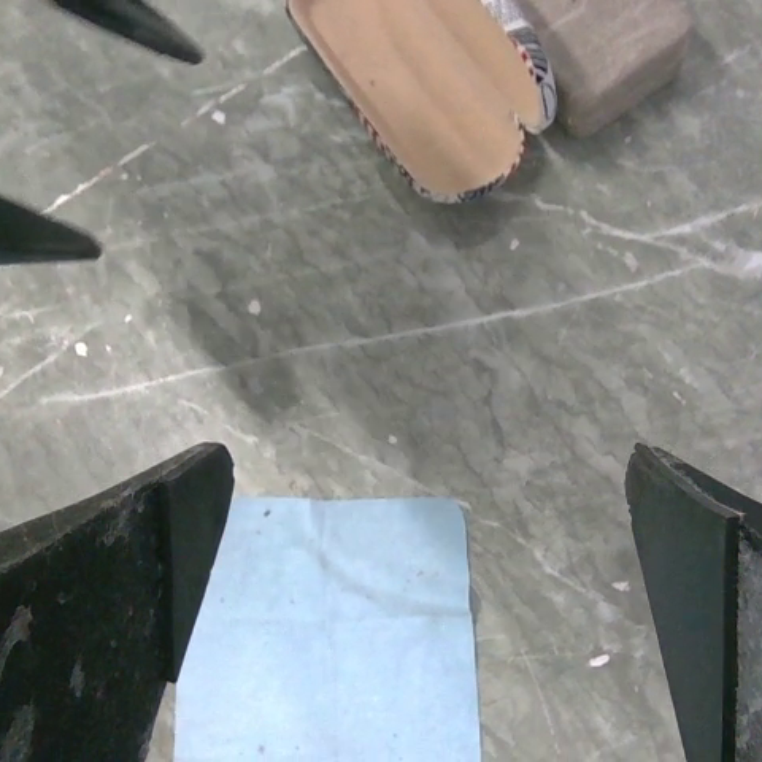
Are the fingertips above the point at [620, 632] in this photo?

yes

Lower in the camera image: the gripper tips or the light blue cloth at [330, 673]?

the light blue cloth at [330, 673]

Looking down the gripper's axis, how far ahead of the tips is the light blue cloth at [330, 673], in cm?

1.2

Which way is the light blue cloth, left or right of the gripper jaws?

left

